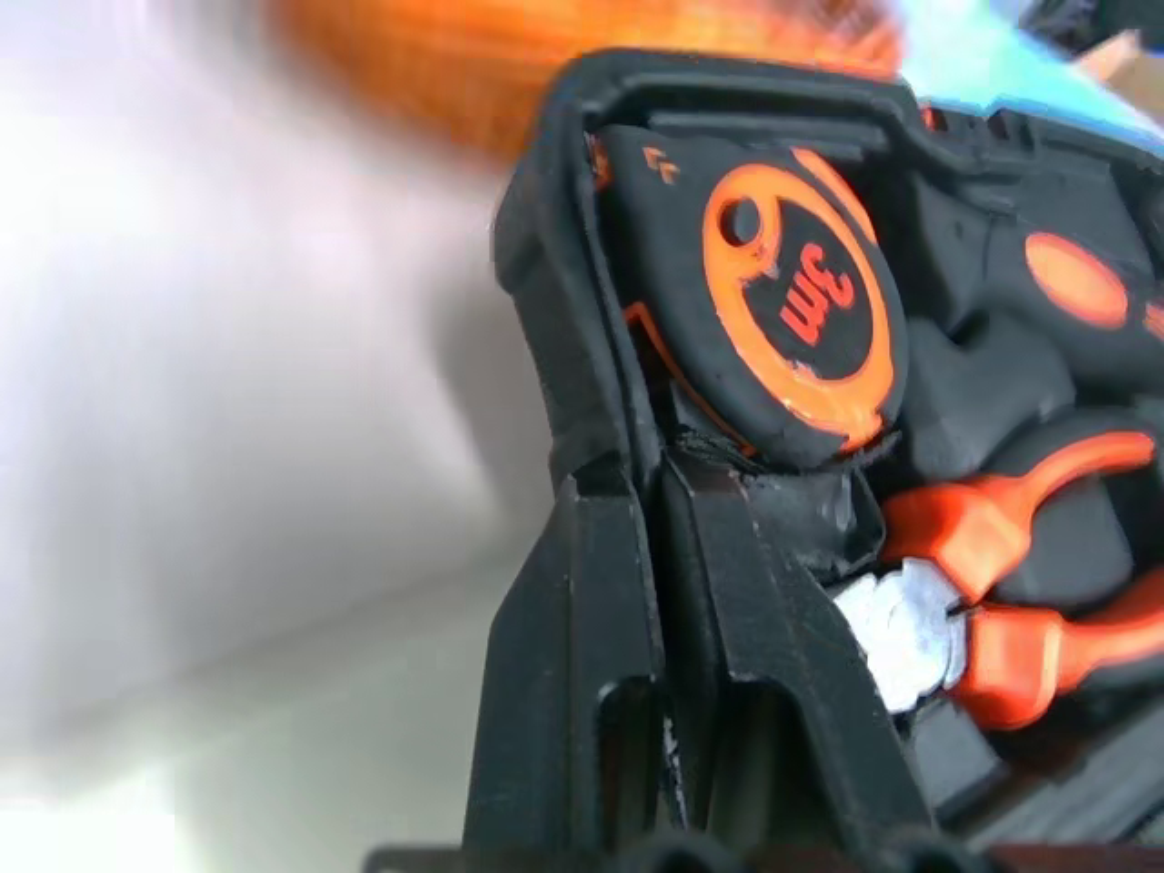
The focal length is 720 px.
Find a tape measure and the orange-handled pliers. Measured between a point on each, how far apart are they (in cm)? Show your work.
Tape measure: pixel (750, 264), depth: about 10.4 cm
Orange-handled pliers: pixel (928, 632), depth: about 10.9 cm
Gap in the image plane: about 6.2 cm
Depth gap = 10.9 - 10.4 = 0.5 cm
Straight-line distance = sqrt(gap in the image plane^2 + depth gap^2) = sqrt(6.2^2 + 0.5^2) = 6.2 cm
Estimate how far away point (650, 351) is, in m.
0.10
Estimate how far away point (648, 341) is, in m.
0.10
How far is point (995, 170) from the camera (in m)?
0.14
